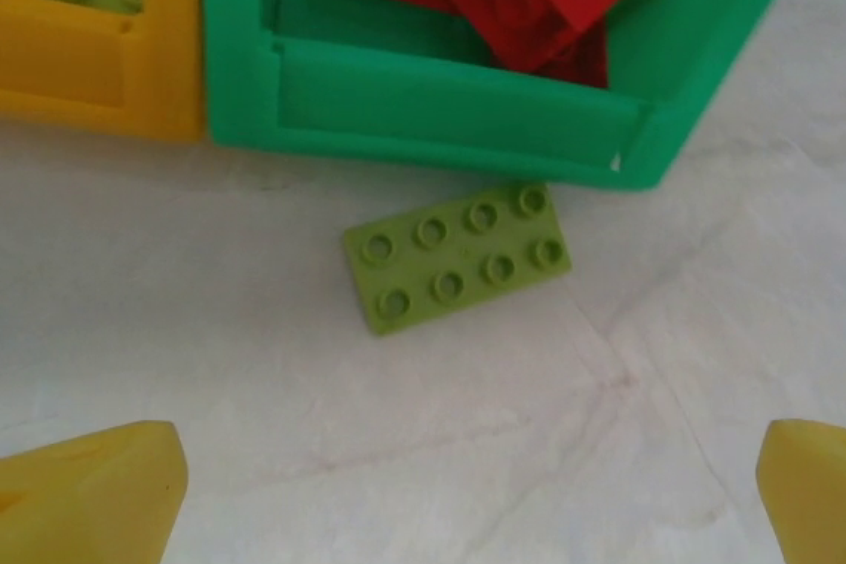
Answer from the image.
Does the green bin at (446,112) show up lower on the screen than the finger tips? No.
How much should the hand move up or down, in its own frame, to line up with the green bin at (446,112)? Shift 4 cm up.
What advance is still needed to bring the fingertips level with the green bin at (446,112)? That'd be 7 cm.
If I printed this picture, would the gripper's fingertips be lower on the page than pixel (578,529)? No.
